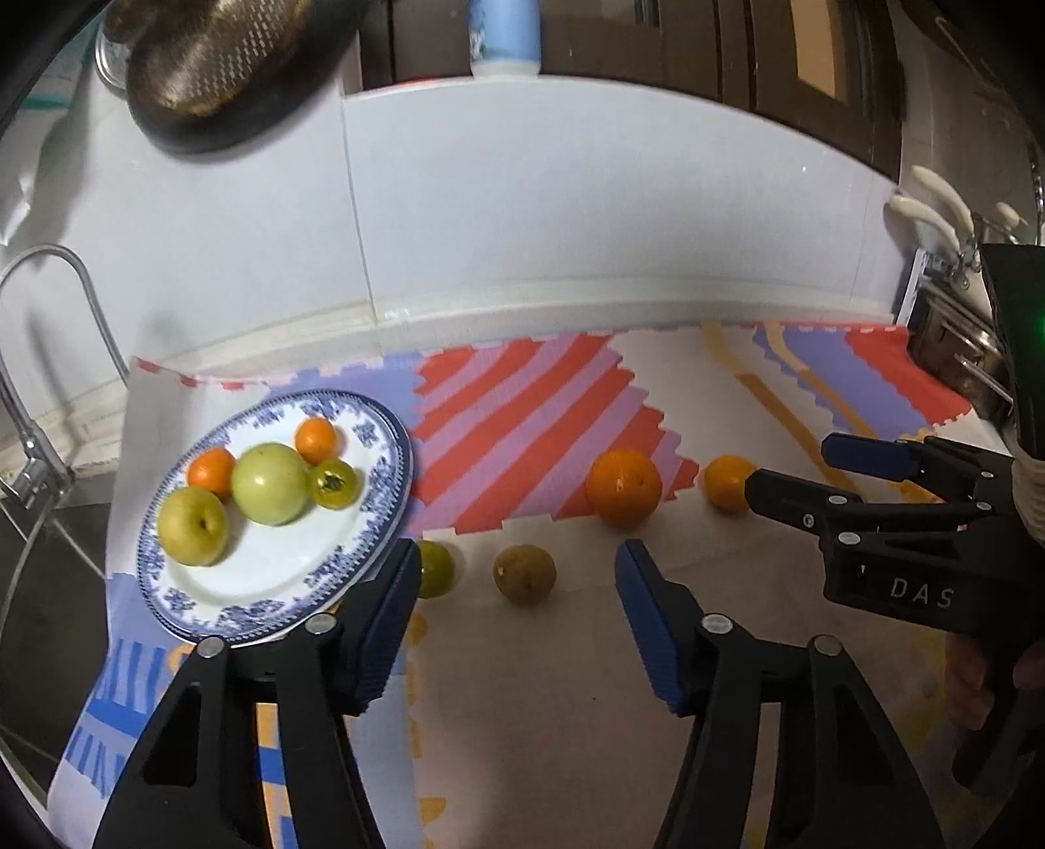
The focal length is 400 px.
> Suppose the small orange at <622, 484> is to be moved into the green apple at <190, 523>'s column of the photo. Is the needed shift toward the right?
no
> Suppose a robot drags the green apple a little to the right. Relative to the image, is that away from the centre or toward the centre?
toward the centre
